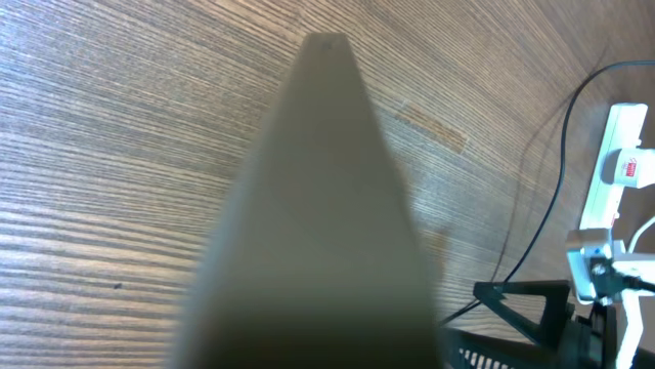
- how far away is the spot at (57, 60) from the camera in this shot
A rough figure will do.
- about 6 inches
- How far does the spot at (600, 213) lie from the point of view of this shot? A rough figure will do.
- about 18 inches
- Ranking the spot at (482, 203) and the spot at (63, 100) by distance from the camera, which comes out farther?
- the spot at (482, 203)
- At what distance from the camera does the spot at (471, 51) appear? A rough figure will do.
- about 11 inches
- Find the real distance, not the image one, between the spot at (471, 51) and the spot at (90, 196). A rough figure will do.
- about 11 inches
